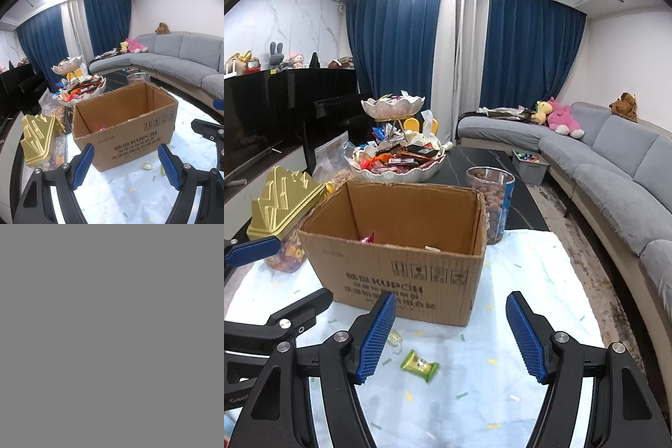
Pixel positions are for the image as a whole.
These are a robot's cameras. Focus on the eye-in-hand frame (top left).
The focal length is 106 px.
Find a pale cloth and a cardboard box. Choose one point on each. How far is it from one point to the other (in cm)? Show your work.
Pale cloth: at (127, 195), depth ≈ 20.8 cm
Cardboard box: at (127, 127), depth ≈ 19.4 cm
Difference in the image plane ≈ 17.0 cm
Depth difference = 20.8 − 19.4 = 1.4 cm
Straight-line distance = √(difference in the image plane² + depth difference²) = √(17.0² + 1.4²) = 17.1 cm
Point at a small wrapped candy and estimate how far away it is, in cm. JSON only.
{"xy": [147, 166], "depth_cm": 25.5}
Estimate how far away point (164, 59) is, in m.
1.185
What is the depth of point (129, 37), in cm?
229.0
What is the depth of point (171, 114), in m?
0.221
